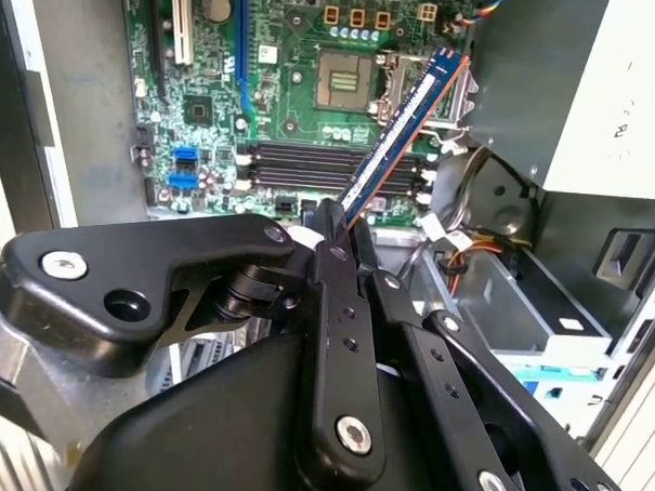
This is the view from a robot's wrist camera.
Input: Say the depth of the spot at (263, 175).
Output: 352 mm
Input: How far from the camera would you say the spot at (35, 293) is?
Output: 61 mm
Input: Could you estimate how much farther the spot at (317, 127) is from the camera than the spot at (265, 352)?
Output: 261 mm
